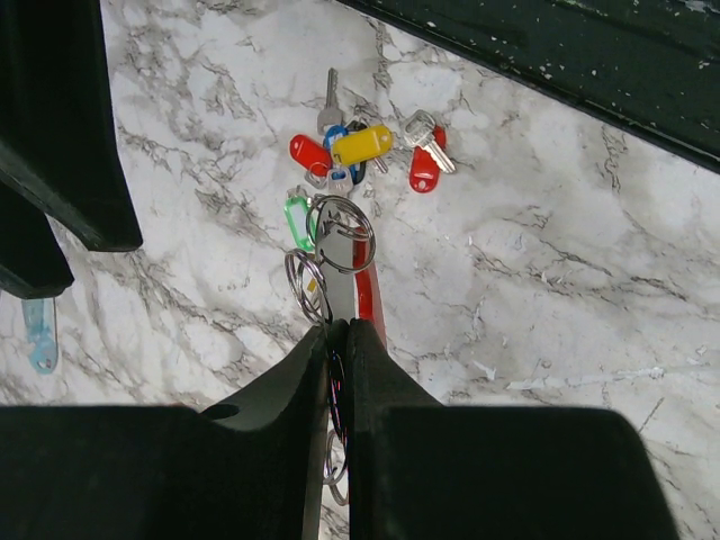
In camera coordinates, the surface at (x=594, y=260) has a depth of two hundred seventy-five millimetres.
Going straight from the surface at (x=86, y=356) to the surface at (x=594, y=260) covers five hundred eighty-two millimetres.
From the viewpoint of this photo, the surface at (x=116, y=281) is five hundred eleven millimetres away.
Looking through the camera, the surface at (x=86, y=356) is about five hundred fifty-five millimetres away.
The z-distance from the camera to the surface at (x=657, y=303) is two hundred sixty-one millimetres.
